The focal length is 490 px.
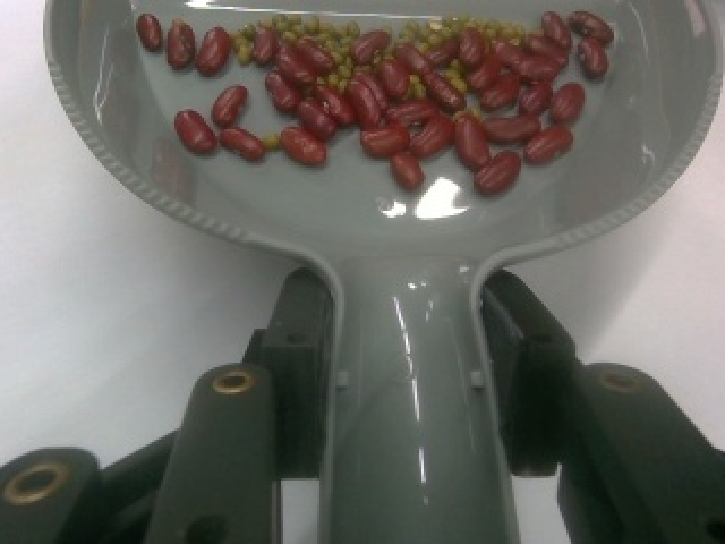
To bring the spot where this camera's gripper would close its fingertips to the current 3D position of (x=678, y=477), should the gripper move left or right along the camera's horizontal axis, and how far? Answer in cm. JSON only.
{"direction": "right", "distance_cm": 2.6}

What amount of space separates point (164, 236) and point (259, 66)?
2.77 inches

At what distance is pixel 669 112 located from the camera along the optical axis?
15.4 cm

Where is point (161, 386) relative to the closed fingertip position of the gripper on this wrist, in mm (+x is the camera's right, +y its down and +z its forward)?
(-66, 26, 30)

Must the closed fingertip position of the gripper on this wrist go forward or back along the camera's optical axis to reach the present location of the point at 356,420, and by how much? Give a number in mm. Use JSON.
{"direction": "back", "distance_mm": 38}

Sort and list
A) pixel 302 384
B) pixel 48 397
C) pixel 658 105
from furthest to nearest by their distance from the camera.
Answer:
pixel 658 105, pixel 48 397, pixel 302 384

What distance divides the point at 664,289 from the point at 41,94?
25.0cm

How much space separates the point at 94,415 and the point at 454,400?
111 millimetres

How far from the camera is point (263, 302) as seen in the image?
6.37 inches

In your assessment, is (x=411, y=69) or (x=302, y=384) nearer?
(x=302, y=384)

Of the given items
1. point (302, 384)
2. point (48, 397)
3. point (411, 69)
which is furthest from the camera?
point (411, 69)

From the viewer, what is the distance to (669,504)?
4.9cm

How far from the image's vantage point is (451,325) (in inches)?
3.23

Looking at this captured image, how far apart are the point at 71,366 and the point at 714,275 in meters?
0.224

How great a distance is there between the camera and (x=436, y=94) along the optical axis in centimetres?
17.7

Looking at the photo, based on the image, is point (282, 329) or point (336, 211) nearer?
point (282, 329)

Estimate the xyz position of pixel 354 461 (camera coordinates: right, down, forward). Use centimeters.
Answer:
(-0.1, 2.8, 7.3)

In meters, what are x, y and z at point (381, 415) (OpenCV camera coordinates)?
(0.003, 0.022, 0.075)

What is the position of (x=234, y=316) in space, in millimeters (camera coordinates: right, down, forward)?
(-41, 14, 158)

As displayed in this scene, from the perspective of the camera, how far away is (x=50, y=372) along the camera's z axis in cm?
14.1

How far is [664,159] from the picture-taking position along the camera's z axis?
0.139 m

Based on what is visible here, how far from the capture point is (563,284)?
0.174 m

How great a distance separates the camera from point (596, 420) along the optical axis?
0.061 metres

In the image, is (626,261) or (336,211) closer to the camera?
(336,211)

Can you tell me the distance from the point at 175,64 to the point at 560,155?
13.8 centimetres

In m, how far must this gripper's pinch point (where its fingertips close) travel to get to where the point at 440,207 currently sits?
0.059
